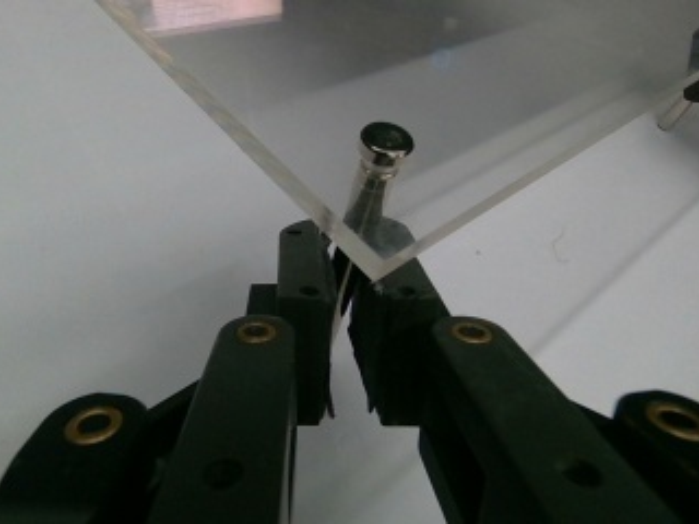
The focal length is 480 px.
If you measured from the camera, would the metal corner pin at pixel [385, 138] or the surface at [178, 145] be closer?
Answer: metal corner pin at pixel [385, 138]
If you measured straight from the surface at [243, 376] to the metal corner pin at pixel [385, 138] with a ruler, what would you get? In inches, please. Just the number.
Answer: 1.5
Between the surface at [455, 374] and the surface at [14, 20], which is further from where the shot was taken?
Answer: surface at [14, 20]
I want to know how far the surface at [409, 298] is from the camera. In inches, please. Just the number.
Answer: 3.2
